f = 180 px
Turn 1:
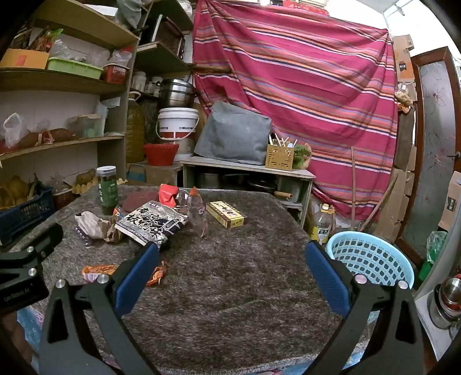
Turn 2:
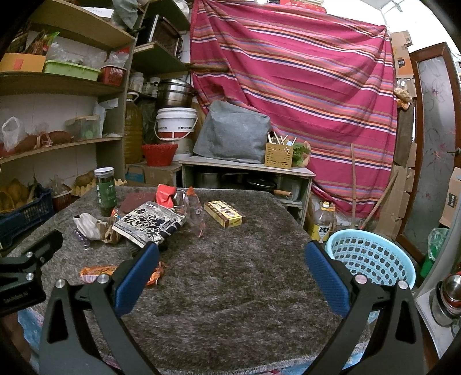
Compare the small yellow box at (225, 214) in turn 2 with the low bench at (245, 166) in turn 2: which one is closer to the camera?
the small yellow box
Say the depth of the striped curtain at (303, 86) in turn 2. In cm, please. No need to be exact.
109 centimetres from the camera.
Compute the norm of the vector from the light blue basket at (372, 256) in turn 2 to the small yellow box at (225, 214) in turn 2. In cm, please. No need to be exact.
Straight line: 43 centimetres.
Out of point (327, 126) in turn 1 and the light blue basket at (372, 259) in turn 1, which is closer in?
The light blue basket at (372, 259) in turn 1 is closest.
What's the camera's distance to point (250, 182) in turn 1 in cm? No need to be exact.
The depth is 104 centimetres.
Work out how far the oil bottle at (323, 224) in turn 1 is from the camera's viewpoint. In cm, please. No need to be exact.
It's roughly 113 centimetres from the lens.
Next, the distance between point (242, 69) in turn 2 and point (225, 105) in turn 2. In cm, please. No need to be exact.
~41 centimetres
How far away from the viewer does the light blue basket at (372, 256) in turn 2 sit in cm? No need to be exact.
I'd estimate 35 centimetres.
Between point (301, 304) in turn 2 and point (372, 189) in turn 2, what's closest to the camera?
Point (301, 304) in turn 2 is in front.
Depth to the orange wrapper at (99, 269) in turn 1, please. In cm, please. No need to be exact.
It's 20 centimetres away.
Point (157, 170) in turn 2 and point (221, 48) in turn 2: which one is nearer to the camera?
Point (157, 170) in turn 2 is nearer the lens.
